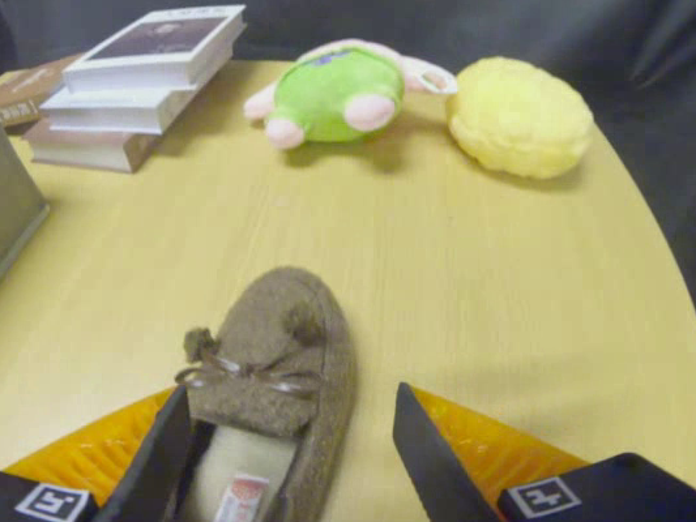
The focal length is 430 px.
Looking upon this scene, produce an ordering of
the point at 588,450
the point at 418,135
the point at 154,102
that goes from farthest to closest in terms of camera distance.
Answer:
1. the point at 418,135
2. the point at 154,102
3. the point at 588,450

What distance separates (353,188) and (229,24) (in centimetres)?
35.0

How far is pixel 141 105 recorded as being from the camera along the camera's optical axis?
14.54 inches

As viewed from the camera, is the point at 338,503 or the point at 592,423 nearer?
the point at 338,503

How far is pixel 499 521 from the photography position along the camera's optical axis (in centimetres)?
7.0

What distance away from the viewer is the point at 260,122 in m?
0.49

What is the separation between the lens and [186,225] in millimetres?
375

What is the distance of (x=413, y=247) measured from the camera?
1.210ft

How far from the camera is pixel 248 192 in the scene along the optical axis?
0.41 metres

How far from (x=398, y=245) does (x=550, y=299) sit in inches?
5.60

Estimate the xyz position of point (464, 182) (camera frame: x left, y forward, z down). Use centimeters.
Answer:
(-12.2, 42.7, -9.2)

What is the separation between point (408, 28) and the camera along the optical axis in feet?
2.21

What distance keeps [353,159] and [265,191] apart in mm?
105

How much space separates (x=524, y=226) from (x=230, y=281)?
10.78 inches

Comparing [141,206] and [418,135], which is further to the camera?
[418,135]

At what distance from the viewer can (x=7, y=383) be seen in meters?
0.24

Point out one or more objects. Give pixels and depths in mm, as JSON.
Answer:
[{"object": "wooden table", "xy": [526, 294], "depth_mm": 336}, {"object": "brown moccasin slipper", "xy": [272, 373], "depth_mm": 205}]

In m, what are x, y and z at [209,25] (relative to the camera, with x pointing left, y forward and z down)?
(0.181, 0.478, -0.368)
